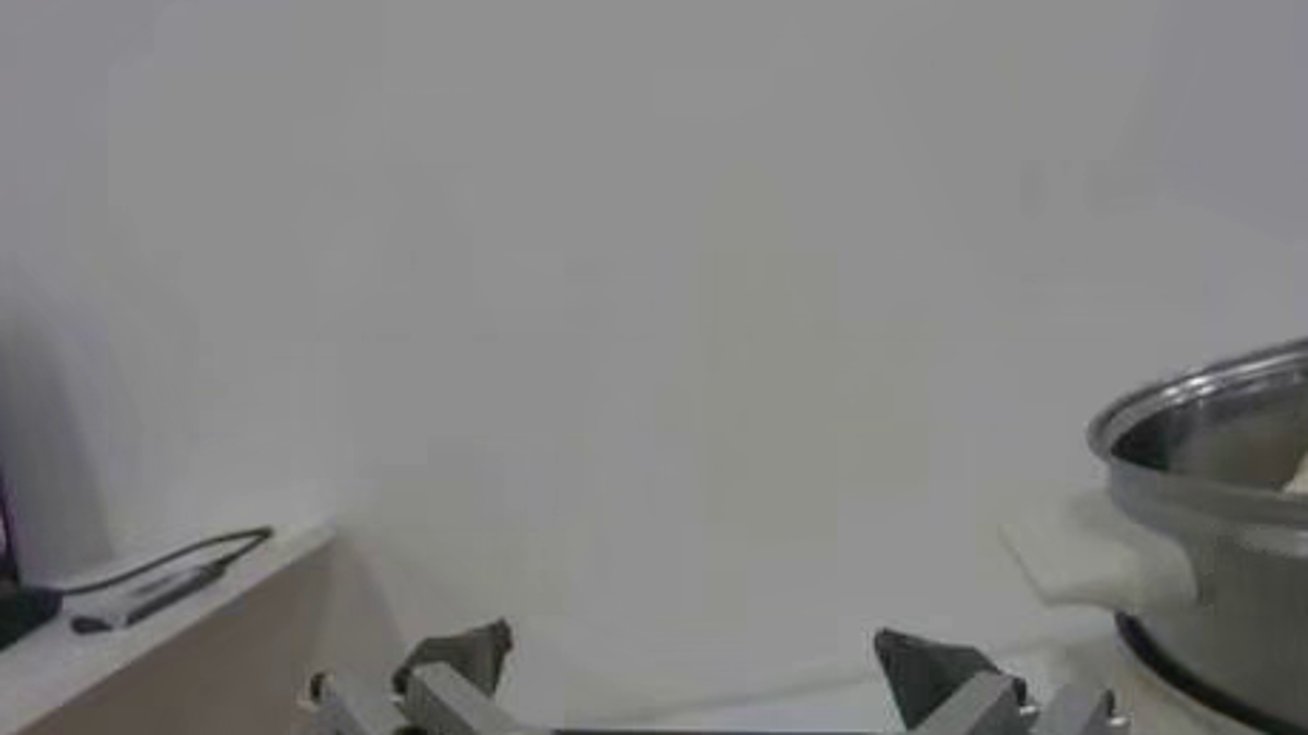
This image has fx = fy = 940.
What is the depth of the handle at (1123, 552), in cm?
29.1
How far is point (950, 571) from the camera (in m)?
0.677
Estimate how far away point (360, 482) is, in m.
0.730
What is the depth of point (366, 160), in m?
0.696
